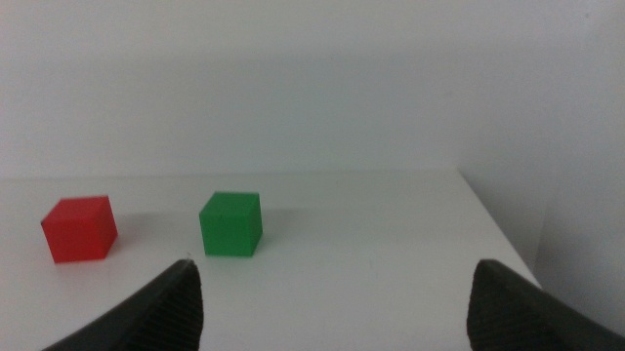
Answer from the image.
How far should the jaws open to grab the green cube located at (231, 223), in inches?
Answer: 2.6 in
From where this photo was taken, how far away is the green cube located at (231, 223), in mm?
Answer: 447 mm
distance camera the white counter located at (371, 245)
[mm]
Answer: 473 mm
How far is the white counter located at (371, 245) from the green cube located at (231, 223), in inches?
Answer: 5.9 in
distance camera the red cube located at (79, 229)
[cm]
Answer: 45.0 cm
